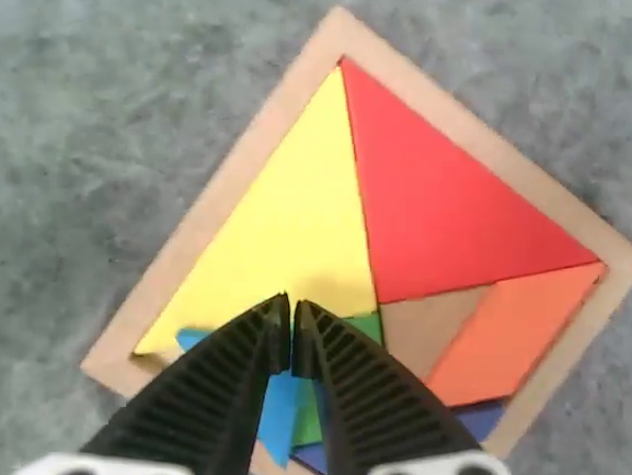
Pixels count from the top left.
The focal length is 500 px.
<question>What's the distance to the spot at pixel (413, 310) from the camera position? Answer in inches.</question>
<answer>About 6.1 in.</answer>
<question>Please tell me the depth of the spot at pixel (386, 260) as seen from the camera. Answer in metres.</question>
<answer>Maybe 0.152 m.</answer>
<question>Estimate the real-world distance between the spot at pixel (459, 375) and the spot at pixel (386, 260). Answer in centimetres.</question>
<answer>About 4.5 cm.</answer>
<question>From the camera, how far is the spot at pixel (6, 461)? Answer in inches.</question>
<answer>It's 5.9 in away.</answer>
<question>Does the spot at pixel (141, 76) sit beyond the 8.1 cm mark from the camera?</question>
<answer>yep</answer>
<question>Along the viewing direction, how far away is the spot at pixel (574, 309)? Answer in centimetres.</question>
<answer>Roughly 16.3 cm.</answer>
